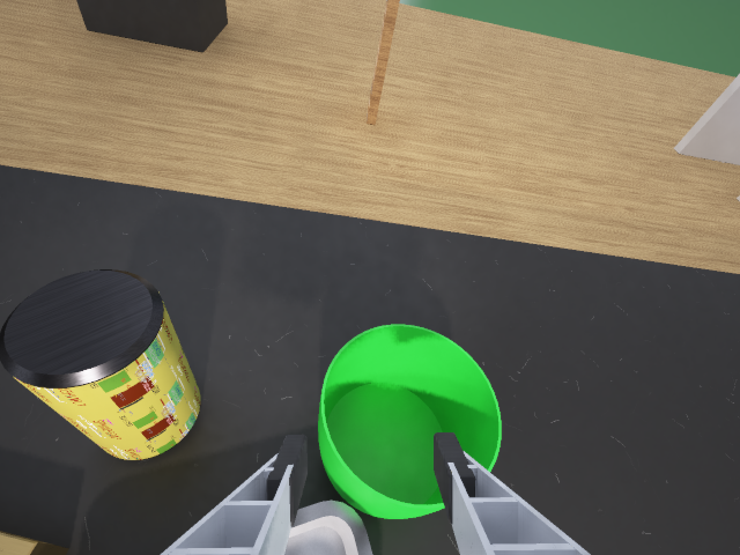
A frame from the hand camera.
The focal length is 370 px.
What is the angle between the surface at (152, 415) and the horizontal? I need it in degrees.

90

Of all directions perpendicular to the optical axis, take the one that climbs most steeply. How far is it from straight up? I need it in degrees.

49

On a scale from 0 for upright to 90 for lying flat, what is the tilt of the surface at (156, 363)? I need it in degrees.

0

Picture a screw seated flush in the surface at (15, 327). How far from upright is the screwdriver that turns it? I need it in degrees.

0

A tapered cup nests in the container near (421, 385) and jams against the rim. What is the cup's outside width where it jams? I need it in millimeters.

104

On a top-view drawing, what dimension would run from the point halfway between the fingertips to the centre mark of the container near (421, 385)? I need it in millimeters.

55

